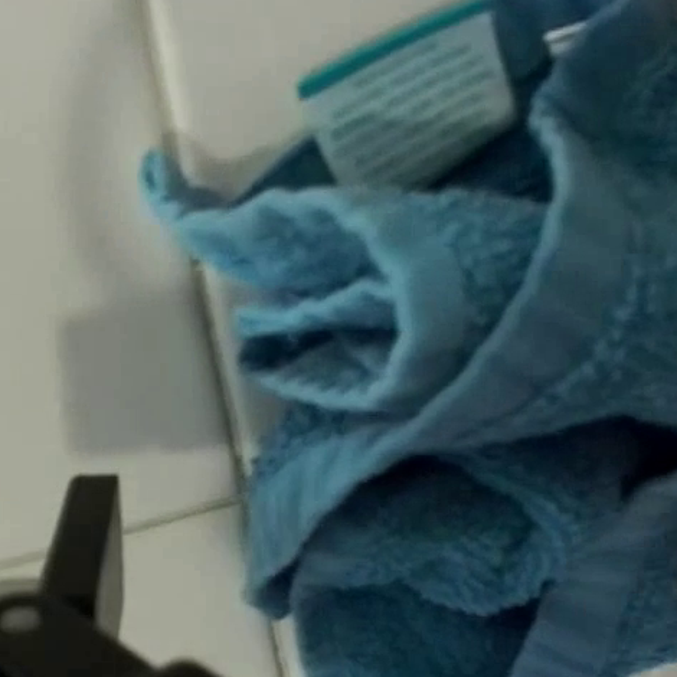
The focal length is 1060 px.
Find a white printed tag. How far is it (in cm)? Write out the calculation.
Position in the image: (417, 94)
Endpoints: (320, 151), (505, 61)
Size in pixels = sqrt((505 - 320)^2 + (151 - 61)^2) = 206 px
Physical size: about 3.4 cm
Depth = focal length * physical size / size in pixels = 1060 * 3.4 / 206 = 17.5 cm
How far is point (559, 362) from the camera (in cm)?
13.7
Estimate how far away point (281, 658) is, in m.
0.23
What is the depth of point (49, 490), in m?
0.20
